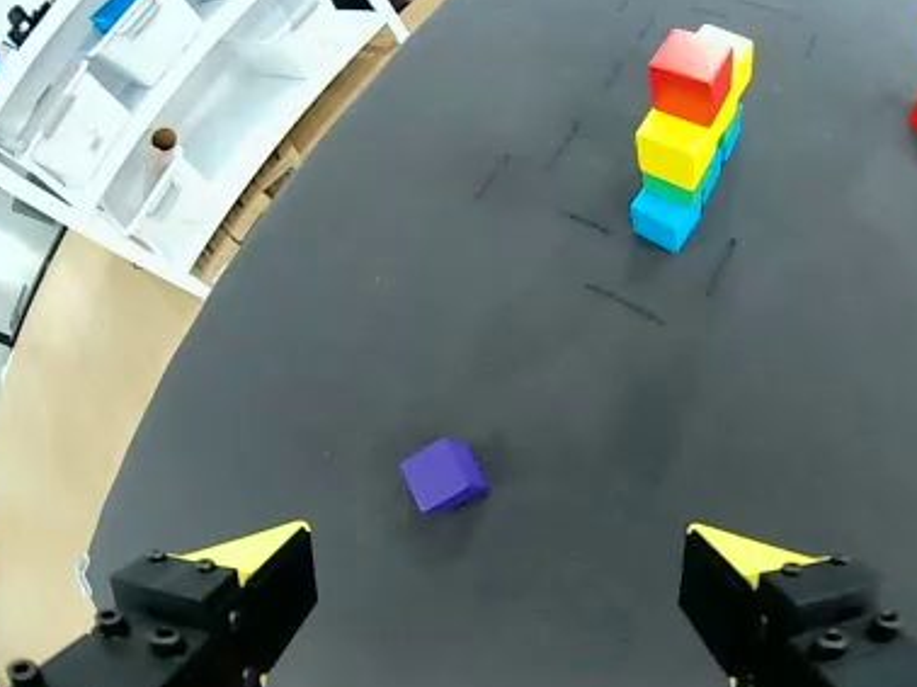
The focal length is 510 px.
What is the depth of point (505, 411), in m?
0.287
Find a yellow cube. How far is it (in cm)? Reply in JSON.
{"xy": [675, 151], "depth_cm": 20.6}
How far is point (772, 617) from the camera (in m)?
0.062
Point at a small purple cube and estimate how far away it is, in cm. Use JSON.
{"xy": [442, 474], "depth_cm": 25.5}
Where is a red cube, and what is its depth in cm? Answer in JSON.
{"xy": [692, 66], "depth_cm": 18.0}
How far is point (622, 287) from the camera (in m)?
0.287
